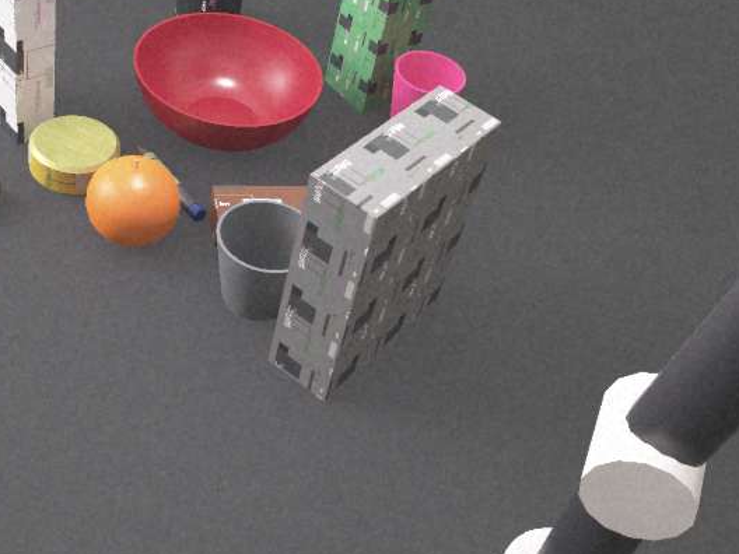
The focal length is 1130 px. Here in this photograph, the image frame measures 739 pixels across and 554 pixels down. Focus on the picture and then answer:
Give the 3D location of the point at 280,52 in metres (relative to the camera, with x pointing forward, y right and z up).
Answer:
(1.212, -0.095, 0.241)

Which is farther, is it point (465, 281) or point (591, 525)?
point (465, 281)

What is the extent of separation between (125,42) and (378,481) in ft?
2.013

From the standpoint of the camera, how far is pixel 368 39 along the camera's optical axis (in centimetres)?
119.6

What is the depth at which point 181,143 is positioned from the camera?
115.2 cm

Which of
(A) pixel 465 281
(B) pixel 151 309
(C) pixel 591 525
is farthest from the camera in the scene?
(A) pixel 465 281

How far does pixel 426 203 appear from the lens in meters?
0.880

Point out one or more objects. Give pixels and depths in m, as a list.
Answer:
- box (378, 238): 0.834 m

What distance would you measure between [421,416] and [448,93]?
0.274 metres

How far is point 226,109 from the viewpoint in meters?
1.199

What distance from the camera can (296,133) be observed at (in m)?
1.203

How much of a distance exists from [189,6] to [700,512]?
754mm

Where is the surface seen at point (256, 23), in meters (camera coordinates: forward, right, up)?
(1.208, -0.121, 0.272)

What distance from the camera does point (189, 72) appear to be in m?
1.207

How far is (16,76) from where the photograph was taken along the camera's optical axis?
104.1 centimetres

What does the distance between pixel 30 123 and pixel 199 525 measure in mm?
462

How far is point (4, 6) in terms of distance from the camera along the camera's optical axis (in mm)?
1004

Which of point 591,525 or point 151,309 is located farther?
point 151,309
